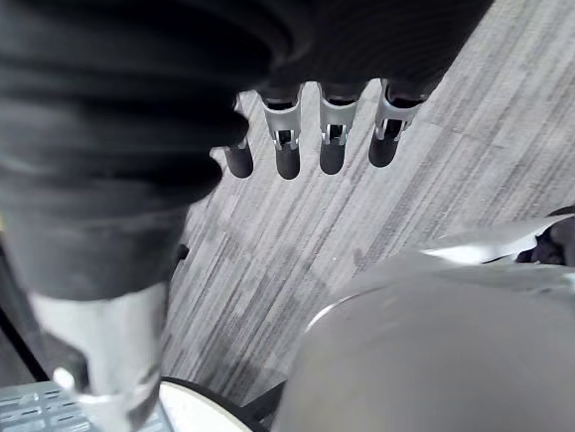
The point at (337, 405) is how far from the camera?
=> about 120mm
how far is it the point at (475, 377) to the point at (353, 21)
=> about 121mm
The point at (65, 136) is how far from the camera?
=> about 44mm
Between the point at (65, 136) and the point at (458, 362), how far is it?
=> about 139mm
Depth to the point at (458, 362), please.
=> about 115mm
